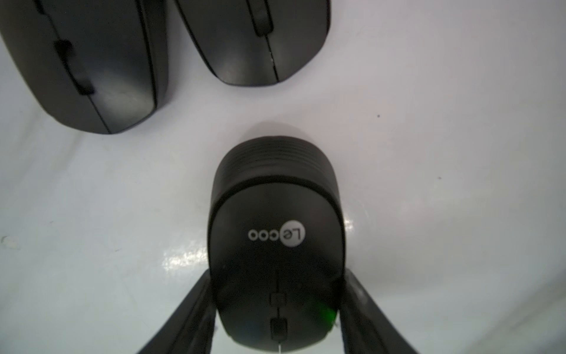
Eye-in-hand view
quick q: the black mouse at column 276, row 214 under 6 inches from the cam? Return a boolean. True
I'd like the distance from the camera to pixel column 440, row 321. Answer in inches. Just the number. 4.4
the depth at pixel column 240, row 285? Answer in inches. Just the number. 3.0
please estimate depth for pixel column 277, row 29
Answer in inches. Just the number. 2.9
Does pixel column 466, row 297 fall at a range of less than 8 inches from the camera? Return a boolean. True
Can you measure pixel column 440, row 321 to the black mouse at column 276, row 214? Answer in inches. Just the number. 4.7
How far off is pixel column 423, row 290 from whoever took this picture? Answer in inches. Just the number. 4.3
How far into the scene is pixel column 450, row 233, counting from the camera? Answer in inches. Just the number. 4.1
